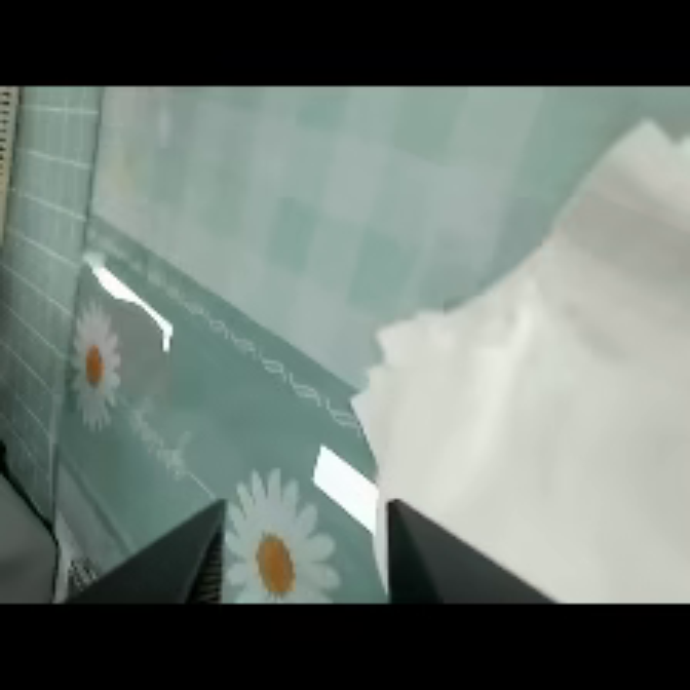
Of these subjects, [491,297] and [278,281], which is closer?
[491,297]

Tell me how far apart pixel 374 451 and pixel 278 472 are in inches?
3.61

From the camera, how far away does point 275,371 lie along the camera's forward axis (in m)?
0.412

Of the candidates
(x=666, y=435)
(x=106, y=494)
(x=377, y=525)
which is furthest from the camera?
(x=106, y=494)

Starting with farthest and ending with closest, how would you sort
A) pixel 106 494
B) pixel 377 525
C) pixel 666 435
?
pixel 106 494 > pixel 377 525 > pixel 666 435

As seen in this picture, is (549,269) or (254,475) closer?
(549,269)

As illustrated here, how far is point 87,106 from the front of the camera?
0.622m

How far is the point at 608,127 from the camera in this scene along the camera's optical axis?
0.777 feet

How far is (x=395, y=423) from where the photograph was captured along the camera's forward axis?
330mm

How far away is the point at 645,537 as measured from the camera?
0.762 ft

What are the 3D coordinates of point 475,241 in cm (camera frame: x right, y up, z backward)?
(7.1, 5.7, -28.5)

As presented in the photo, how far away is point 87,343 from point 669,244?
55.1 centimetres

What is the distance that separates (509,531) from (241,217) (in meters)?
0.249

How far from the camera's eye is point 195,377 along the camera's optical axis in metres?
0.496

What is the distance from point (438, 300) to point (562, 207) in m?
0.067

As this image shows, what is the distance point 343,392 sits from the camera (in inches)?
14.25

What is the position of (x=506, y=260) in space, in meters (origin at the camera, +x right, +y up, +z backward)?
(0.080, 0.048, -0.273)

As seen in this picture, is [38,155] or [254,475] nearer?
[254,475]

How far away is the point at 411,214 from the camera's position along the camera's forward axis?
1.029 feet

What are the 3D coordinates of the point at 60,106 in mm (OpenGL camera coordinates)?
(-230, 267, -681)

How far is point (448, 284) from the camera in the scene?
0.979 feet

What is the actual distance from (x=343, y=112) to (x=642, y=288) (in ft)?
0.592

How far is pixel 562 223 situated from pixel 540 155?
1.12 inches
